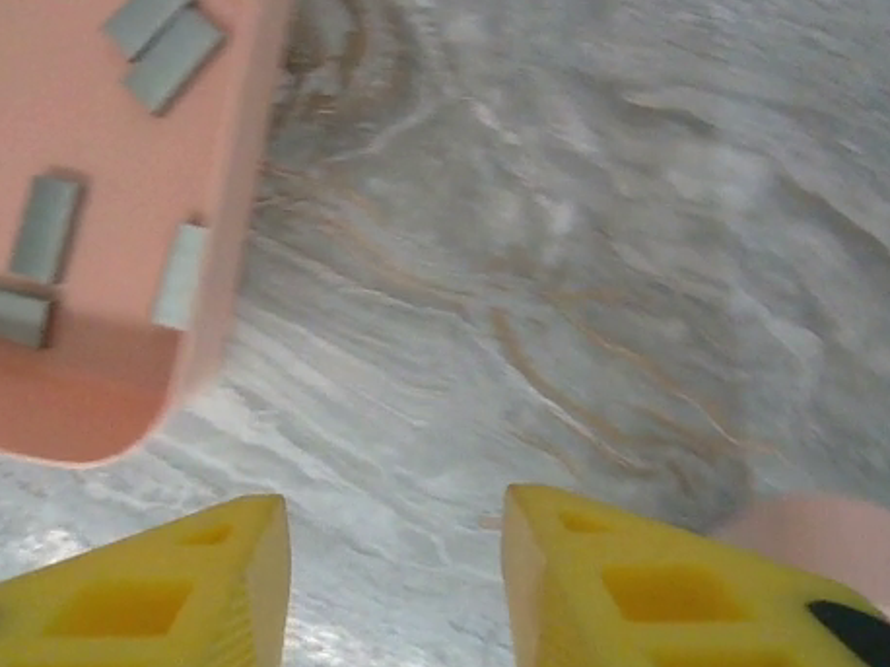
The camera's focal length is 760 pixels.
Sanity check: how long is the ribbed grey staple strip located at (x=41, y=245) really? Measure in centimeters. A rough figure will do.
~3cm
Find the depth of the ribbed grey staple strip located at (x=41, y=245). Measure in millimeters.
~193mm
